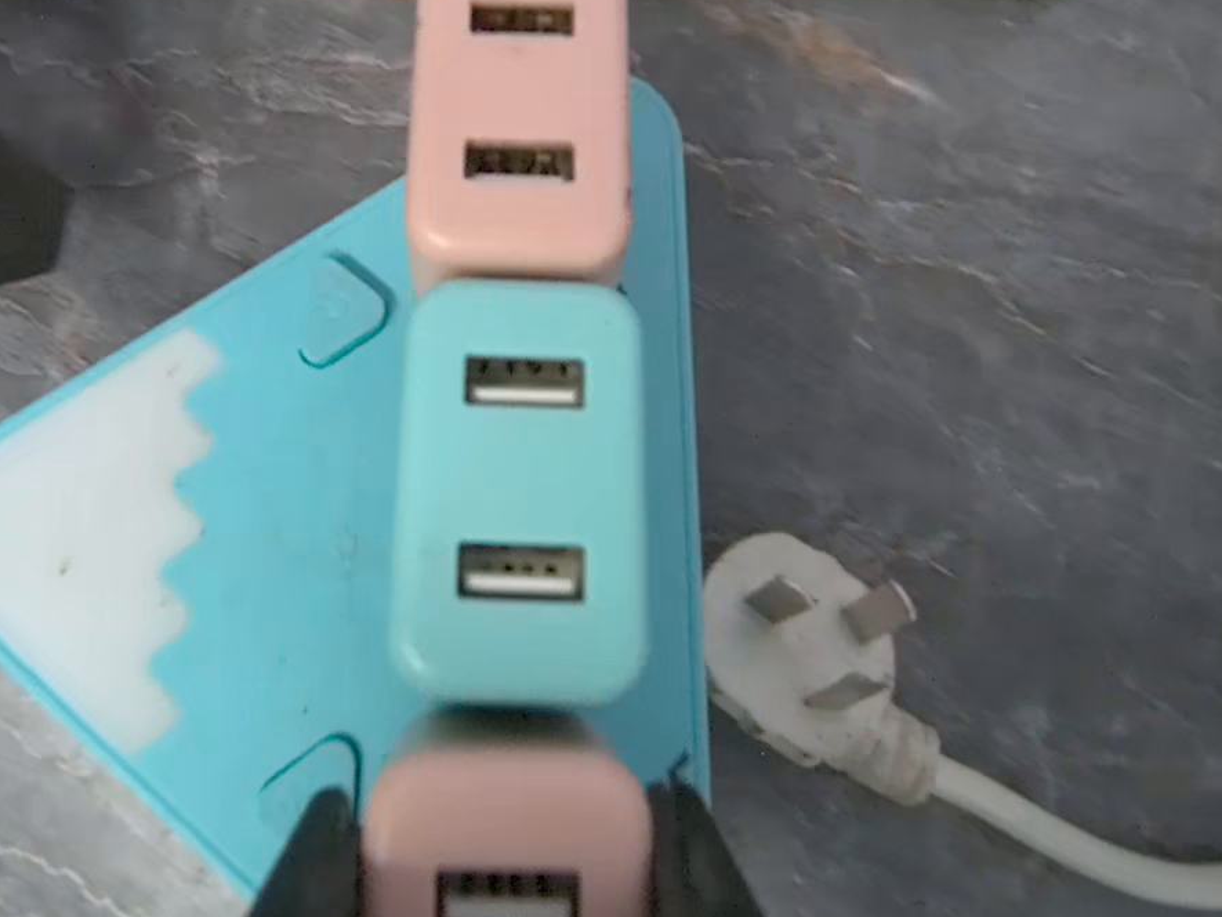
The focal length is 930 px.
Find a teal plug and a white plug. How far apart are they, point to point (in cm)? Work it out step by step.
Teal plug: pixel (515, 521), depth ≈ 9.3 cm
White plug: pixel (801, 624), depth ≈ 17.2 cm
Offset in the image plane ≈ 6.5 cm
Depth offset = 17.2 - 9.3 = 7.9 cm
Straight-line distance = √(offset in the image plane² + depth offset²) = √(6.5² + 7.9²) = 10.2 cm
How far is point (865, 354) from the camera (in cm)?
18.1
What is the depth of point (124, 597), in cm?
13.5
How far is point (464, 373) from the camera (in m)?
0.097
